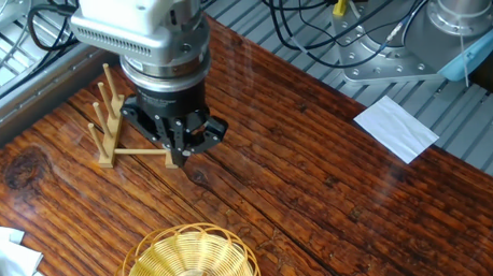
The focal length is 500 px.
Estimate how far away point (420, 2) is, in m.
0.89
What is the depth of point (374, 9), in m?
0.95
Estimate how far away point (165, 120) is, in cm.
57.3
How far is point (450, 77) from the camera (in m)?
0.90
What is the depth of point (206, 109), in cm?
56.5
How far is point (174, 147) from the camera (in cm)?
62.3
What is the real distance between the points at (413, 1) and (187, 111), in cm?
55.6
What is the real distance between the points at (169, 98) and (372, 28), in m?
0.60
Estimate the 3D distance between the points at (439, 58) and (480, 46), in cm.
7.2
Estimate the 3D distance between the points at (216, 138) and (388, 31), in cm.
53.3
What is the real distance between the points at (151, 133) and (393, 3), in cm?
54.3
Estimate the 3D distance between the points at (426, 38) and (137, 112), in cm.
54.9
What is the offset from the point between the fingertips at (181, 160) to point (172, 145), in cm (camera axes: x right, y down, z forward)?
-0.1, -1.6, -4.5
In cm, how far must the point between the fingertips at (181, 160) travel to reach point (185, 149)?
4.8
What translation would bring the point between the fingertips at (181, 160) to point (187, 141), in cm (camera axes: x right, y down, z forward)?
1.8, -2.1, -4.5
